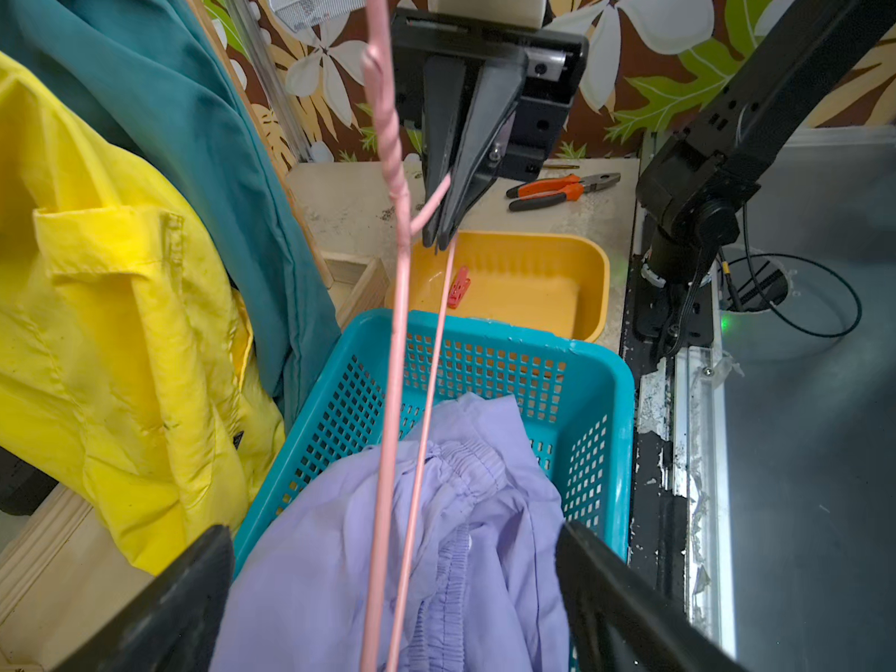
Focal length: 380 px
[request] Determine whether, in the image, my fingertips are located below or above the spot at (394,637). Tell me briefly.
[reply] The fingertips appear above the spot at (394,637) in the image.
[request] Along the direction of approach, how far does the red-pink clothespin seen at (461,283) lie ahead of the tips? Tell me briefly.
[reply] Something like 16.9 in.
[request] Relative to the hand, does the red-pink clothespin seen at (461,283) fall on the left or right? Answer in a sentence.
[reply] For the red-pink clothespin seen at (461,283), it's right.
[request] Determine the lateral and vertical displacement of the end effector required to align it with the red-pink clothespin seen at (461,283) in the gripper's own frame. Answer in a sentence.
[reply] Move 3.5 in right and 3.6 in down.
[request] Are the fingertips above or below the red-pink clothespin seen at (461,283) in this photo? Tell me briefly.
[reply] In the photo, the fingertips are below the red-pink clothespin seen at (461,283).
